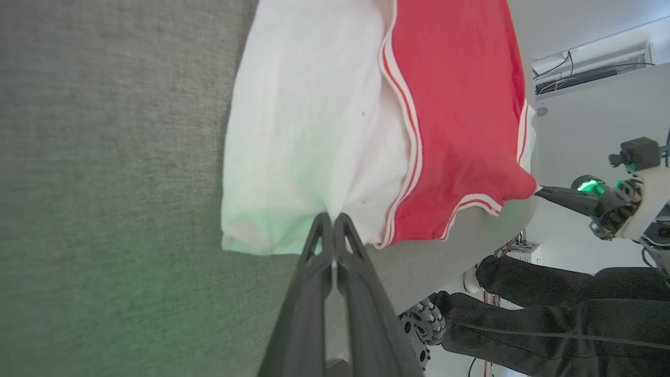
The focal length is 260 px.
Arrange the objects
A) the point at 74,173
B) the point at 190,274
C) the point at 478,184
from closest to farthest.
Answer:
the point at 74,173, the point at 190,274, the point at 478,184

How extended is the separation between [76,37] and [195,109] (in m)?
0.04

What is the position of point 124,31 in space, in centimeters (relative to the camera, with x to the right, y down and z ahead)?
(-8.0, -5.8, 9.4)

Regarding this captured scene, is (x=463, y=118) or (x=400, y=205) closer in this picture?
(x=400, y=205)

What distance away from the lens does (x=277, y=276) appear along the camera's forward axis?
0.14 metres

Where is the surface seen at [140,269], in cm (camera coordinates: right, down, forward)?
(-7.7, 3.5, 10.1)

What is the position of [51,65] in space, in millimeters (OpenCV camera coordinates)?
(-97, -40, 82)

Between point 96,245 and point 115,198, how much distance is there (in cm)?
1.9

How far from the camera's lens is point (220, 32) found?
0.374 feet

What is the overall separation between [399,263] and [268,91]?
0.545 feet

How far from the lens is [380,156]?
0.15 meters

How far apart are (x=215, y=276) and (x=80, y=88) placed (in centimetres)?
9.1

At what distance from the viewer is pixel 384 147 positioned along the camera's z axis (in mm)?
157

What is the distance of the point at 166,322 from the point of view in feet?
0.35

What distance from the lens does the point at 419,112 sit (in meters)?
0.18

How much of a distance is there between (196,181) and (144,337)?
0.07 m

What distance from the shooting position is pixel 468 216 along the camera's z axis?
0.29 metres

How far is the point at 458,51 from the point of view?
23.2 centimetres

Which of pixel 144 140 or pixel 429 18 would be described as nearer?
pixel 144 140

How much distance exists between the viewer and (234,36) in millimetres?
117

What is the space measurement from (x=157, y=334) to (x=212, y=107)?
0.10 meters

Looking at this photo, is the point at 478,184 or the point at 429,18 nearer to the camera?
the point at 429,18

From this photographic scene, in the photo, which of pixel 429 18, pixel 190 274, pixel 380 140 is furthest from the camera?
pixel 429 18
